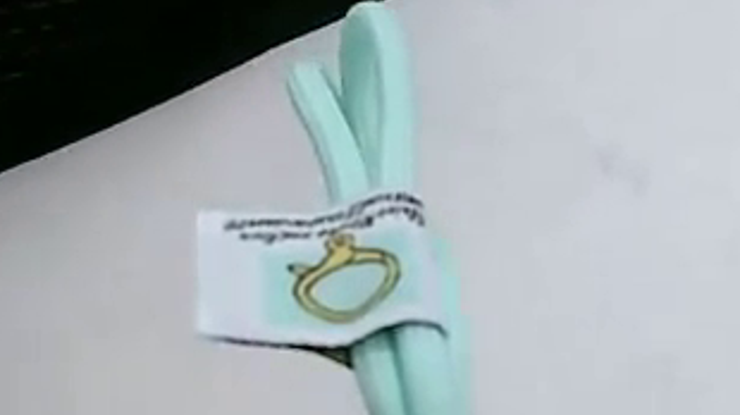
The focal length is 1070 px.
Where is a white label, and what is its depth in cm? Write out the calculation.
Position in the image: (335, 277)
Opposite edges: (200, 286), (432, 262)
Size in the image = √((432 − 200)² + (286 − 262)²) = 233 px
Actual size ≈ 3.0 cm
Distance = focal length × actual size / size in the image = 1070 × 3.0 / 233 = 13.8 cm
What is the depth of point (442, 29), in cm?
44.4
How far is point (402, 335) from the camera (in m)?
0.136
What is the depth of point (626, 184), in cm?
40.7
